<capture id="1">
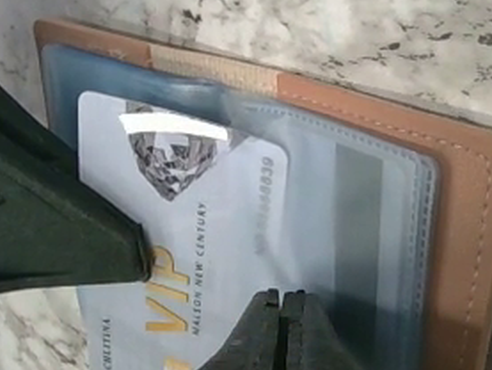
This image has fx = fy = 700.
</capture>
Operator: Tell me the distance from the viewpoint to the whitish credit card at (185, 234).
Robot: It's 6.6 inches away.
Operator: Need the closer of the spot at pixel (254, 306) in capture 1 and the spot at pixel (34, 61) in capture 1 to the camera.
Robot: Pretty sure it's the spot at pixel (254, 306) in capture 1.
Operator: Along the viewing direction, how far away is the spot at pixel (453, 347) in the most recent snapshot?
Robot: Approximately 4.9 inches.
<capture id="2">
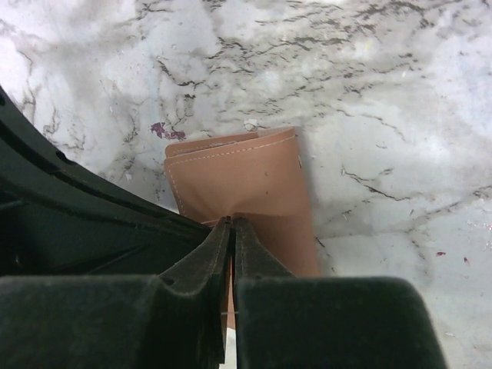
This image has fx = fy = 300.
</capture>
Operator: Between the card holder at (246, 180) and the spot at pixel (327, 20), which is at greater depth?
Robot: I think the card holder at (246, 180).
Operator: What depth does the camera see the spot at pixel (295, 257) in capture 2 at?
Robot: It's about 5.8 inches away.
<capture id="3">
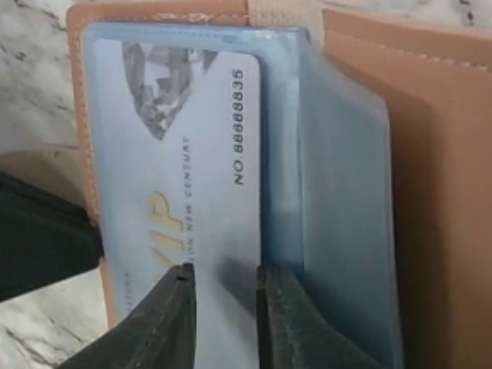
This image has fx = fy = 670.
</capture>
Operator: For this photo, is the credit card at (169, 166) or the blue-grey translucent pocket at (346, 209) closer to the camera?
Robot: The blue-grey translucent pocket is nearer.
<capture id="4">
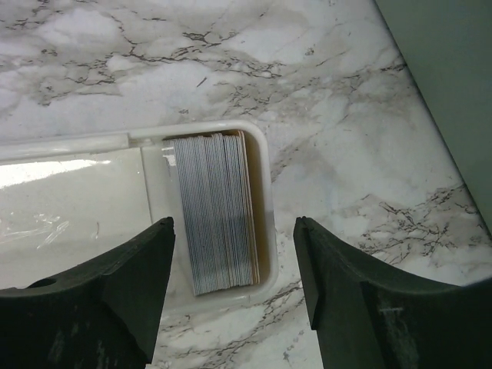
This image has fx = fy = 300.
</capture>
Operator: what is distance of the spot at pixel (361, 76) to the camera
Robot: Around 9.1 inches.
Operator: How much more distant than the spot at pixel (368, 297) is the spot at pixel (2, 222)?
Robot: It's 4.7 inches deeper.
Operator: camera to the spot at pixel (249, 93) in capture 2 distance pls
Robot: The camera is 5.6 inches from the spot at pixel (249, 93) in capture 2.
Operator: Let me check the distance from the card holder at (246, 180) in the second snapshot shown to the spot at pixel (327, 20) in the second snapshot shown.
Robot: Just about 2.9 inches.
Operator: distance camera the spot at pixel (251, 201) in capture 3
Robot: I'd say 5.7 inches.
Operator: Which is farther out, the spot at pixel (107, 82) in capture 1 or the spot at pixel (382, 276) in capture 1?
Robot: That's the spot at pixel (107, 82) in capture 1.
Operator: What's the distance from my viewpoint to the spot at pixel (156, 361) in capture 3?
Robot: Depth: 3.8 inches.
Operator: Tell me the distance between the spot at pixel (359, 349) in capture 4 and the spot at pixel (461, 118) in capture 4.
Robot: Around 8.5 inches, point to point.
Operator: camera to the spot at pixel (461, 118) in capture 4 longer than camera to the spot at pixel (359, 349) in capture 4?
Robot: Yes
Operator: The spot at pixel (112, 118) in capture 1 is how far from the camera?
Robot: Maybe 6.5 inches.
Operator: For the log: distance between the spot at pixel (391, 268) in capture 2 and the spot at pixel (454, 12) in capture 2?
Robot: Around 4.1 inches, point to point.
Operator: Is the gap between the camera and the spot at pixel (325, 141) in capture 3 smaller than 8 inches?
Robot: Yes
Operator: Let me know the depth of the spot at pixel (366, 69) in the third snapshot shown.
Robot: Somewhere near 5.0 inches.
